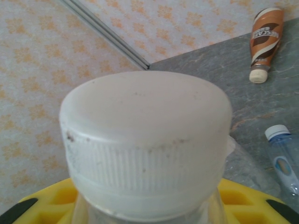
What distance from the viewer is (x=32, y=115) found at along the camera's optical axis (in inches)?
23.84

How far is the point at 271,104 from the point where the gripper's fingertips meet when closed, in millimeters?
354

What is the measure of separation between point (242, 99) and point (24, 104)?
645 mm

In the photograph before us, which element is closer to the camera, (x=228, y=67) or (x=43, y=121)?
(x=228, y=67)

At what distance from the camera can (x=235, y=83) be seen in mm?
440

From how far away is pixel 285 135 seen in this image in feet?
0.93

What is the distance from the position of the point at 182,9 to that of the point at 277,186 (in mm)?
486

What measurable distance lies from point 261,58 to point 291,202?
26.9 cm

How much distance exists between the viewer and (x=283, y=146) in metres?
0.30

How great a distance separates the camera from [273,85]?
370 millimetres

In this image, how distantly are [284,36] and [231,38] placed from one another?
5.91 inches

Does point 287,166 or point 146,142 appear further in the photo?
point 287,166

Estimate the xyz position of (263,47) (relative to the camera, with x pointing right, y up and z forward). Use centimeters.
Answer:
(23.4, 13.3, 37.8)

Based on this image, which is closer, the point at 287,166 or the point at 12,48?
the point at 287,166

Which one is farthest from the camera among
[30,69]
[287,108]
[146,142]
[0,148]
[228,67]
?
[30,69]

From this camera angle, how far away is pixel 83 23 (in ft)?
2.31

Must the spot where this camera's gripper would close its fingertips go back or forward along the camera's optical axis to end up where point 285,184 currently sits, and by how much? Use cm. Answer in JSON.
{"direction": "forward", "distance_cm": 18.7}

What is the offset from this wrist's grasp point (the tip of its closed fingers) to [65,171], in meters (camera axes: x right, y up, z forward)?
(-0.317, -0.190, 0.576)

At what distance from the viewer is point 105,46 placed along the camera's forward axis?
760 millimetres

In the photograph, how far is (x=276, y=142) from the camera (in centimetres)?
29.2

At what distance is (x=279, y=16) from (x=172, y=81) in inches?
17.97

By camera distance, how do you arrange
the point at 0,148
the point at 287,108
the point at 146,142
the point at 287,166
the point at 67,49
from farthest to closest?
the point at 67,49
the point at 0,148
the point at 287,108
the point at 287,166
the point at 146,142

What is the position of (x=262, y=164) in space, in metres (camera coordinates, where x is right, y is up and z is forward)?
(0.193, -0.094, 0.317)

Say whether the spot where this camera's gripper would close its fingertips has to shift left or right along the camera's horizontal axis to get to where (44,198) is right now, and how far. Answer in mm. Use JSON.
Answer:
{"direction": "left", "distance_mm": 38}

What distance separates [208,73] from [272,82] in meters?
0.18

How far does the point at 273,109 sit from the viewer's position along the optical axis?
348 millimetres

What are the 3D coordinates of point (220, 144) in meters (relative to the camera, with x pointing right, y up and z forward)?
(0.021, -0.010, 0.055)
